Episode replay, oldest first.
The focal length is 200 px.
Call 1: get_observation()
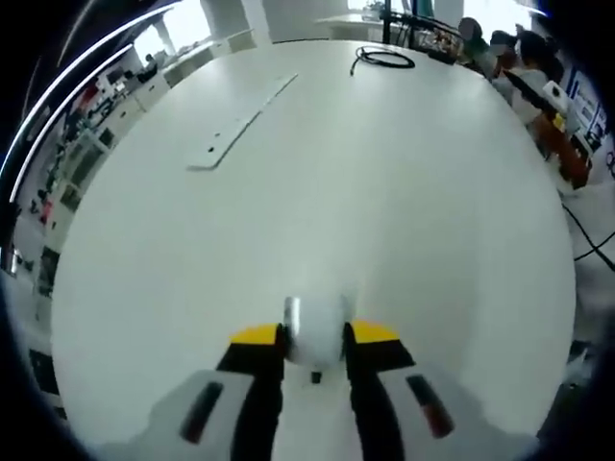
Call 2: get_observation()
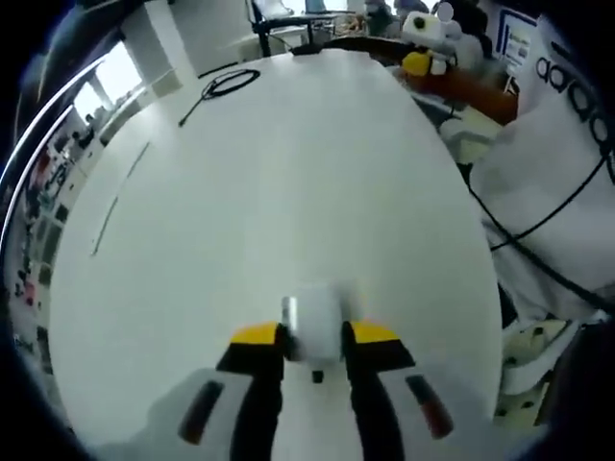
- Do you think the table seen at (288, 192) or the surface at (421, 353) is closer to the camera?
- Should be the surface at (421, 353).
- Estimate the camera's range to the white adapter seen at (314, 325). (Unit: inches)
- It's 4.2 inches away.
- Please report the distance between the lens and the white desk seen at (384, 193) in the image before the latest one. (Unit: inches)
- Estimated at 7.1 inches.
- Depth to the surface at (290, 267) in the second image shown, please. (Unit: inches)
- Maybe 6.3 inches.
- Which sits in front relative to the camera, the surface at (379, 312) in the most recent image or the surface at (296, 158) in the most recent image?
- It's the surface at (379, 312) in the most recent image.
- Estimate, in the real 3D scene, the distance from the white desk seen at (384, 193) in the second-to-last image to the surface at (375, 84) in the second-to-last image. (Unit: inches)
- Around 10.4 inches, point to point.
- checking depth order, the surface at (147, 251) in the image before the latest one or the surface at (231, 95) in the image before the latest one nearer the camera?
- The surface at (147, 251) in the image before the latest one is closer to the camera.
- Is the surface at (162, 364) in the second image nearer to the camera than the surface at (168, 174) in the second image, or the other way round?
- The surface at (162, 364) in the second image, it seems.
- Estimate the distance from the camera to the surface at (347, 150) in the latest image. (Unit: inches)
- About 8.4 inches from the camera.
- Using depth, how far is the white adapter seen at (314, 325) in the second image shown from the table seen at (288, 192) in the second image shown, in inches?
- 5.1 inches or so.
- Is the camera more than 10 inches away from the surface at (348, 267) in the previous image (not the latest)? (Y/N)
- N
